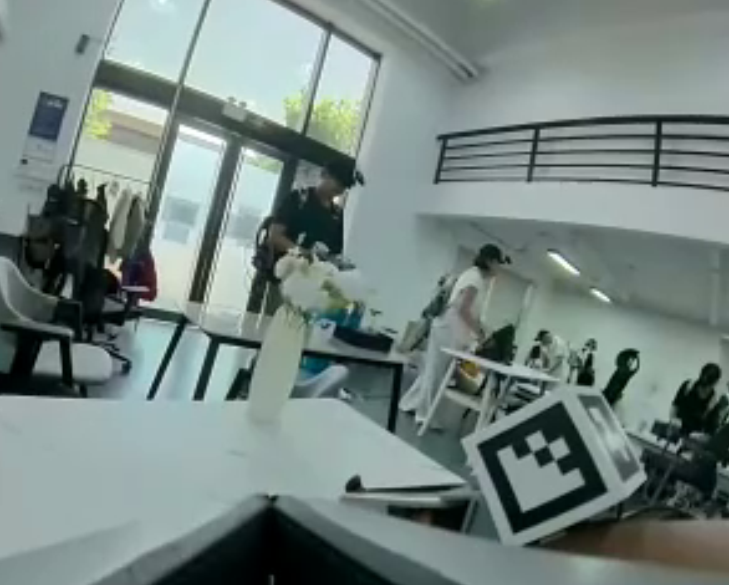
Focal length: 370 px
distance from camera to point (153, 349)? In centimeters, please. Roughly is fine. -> about 294 centimeters
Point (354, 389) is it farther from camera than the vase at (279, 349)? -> yes
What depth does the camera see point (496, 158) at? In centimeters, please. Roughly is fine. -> about 513 centimeters
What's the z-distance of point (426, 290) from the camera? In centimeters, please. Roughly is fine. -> about 620 centimeters
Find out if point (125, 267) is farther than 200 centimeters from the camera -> yes
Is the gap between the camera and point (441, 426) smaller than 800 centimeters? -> yes
